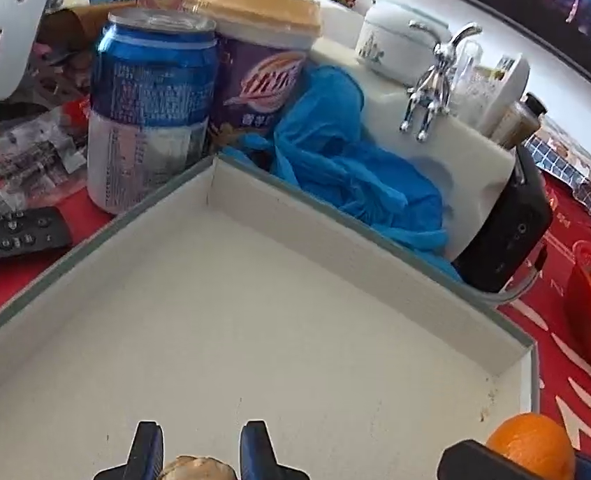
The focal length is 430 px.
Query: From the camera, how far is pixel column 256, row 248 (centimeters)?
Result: 23.6 centimeters from the camera.
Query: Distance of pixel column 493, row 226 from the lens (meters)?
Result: Around 0.273 meters.
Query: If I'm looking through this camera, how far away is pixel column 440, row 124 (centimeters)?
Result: It's 25.4 centimeters away.
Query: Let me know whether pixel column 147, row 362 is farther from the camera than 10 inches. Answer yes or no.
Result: no
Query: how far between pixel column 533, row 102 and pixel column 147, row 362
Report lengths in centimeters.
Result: Somewhere around 26.8 centimeters.
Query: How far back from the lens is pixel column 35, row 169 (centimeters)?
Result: That's 21.6 centimeters.
